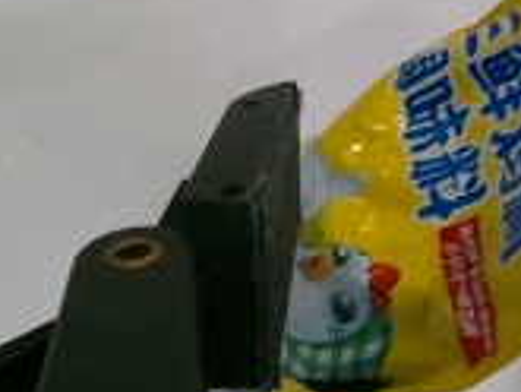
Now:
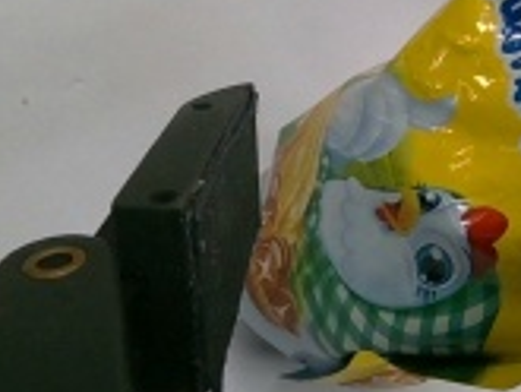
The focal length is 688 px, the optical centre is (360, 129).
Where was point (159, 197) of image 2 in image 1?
on the gripper
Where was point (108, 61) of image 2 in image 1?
[71, 124]
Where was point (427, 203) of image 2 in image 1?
[340, 258]
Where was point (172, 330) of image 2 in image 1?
on the gripper
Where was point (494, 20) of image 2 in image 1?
[398, 112]
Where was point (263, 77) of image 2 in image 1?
hidden
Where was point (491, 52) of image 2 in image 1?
[394, 138]
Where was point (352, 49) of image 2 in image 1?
hidden
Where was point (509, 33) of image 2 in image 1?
[410, 123]
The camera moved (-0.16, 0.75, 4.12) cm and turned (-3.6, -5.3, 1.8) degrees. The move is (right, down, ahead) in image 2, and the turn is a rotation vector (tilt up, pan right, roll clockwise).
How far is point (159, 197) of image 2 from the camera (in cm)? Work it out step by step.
Same point in image 1: it moves with the camera, so can't triangulate
Depth ≈ 7.5 cm
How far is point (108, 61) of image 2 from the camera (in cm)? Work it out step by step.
Same point in image 1: (71, 124)
Lens distortion: small
With the camera's turn undone = (71, 124) rotated by (3.6, 5.3, -1.8) degrees = (142, 89)
Shift in x = 142 − 108 = 34 px
Pixels from centre = 142 − 360 = -218 px
Depth = (focal length × move right − pixels from centre × move ahead) / shift = (688 × (-0.16) − (-218) × 4.12) / 34 = (-110.08 − (-898.16)) / 34 = 788.08 / 34 = 23.2 cm
